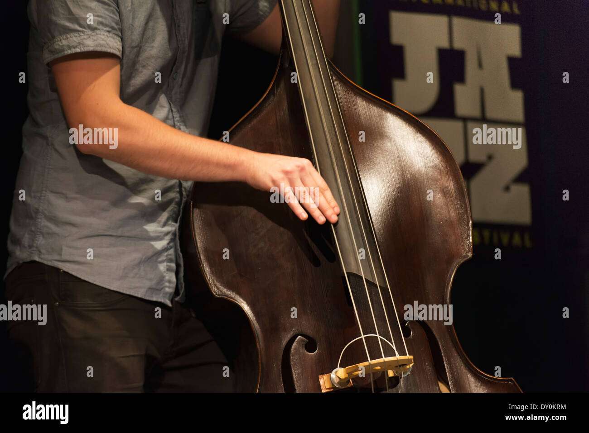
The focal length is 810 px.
the double bass bridge at (361,368) / the dark trousers at (110,338) distance (feet): 1.4
the spot at pixel (198,62) or the double bass bridge at (361,368) in front: double bass bridge at (361,368)
the dark trousers at (110,338) z distance from camera (feet): 4.5
range to the jeans pocket at (84,292) (feet): 4.5
the spot at pixel (375,154) camera distance (feet): 4.6
camera-to-spot at pixel (392,198) distance (feet): 4.5
